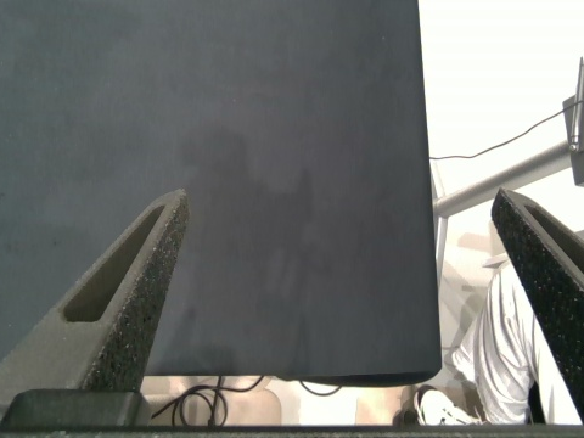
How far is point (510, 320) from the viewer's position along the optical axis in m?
0.82

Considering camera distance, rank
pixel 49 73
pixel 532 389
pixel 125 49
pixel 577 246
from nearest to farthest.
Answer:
1. pixel 577 246
2. pixel 49 73
3. pixel 125 49
4. pixel 532 389

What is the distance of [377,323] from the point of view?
0.39 metres

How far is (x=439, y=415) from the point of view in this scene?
3.400 ft

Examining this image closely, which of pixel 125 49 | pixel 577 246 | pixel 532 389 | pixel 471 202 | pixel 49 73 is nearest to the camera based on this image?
pixel 577 246

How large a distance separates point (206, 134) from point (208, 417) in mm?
877

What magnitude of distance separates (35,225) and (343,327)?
0.29m

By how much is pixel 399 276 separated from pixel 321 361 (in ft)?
0.39

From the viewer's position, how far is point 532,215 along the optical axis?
0.10 m

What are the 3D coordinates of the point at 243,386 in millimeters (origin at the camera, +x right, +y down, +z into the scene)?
(-129, 453, 1070)

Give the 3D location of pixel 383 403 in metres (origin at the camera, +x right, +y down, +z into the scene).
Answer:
(0.272, 0.545, 1.153)

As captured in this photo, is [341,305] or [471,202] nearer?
[341,305]

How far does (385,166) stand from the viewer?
0.43m

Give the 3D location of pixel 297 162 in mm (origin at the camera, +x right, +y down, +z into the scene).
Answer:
(6, -59, 410)

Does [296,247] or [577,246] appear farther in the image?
[296,247]

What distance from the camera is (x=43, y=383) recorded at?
0.219 ft

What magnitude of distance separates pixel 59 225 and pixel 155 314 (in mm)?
293

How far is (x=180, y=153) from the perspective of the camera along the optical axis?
15.06 inches

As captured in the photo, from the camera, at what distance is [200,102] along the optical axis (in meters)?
0.40

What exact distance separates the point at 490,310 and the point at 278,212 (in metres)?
0.69

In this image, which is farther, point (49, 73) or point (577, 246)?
point (49, 73)

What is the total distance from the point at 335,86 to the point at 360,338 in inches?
10.74

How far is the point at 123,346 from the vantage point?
8.1 centimetres
